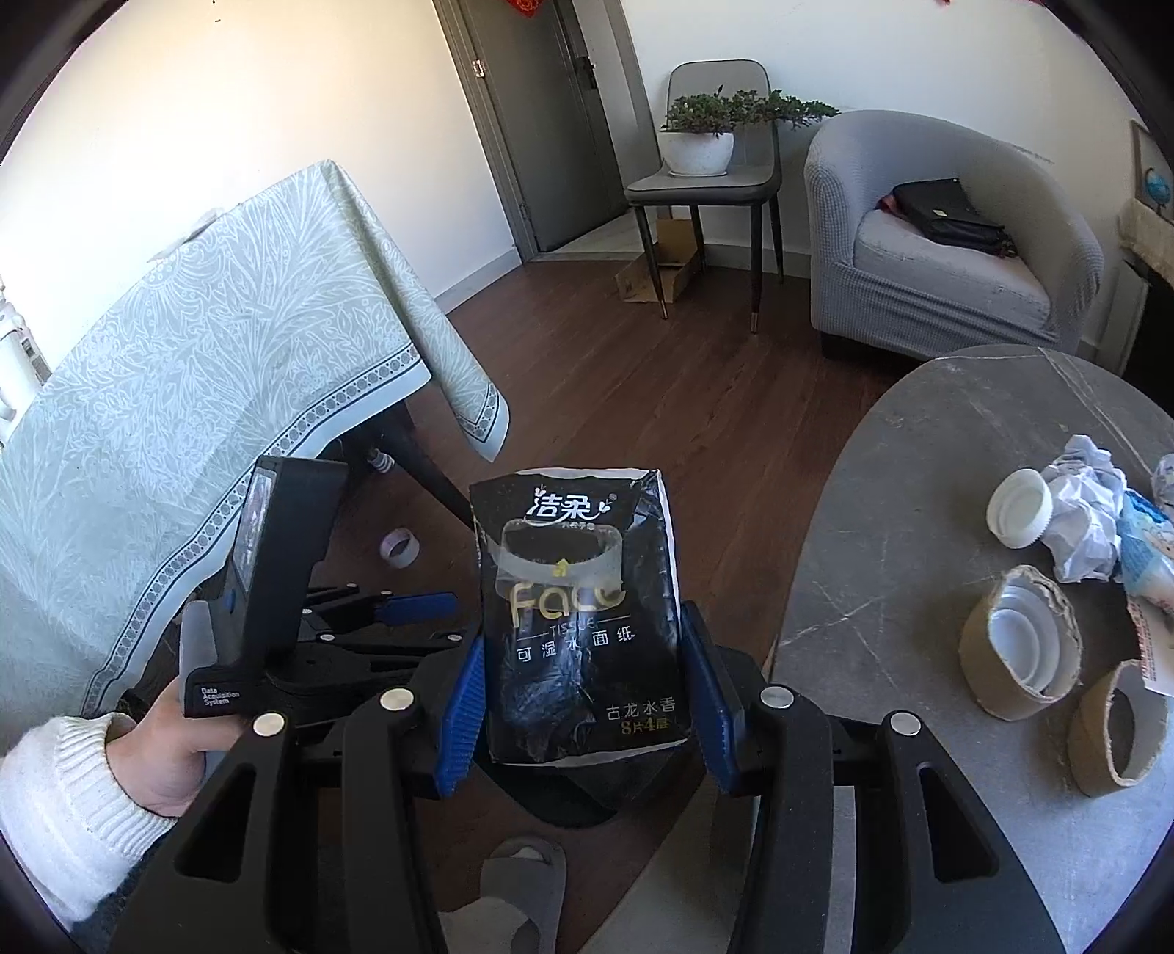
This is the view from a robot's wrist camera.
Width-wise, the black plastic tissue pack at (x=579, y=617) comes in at 4.8 centimeters.
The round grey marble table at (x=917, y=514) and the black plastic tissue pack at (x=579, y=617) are 13.9 centimeters apart.
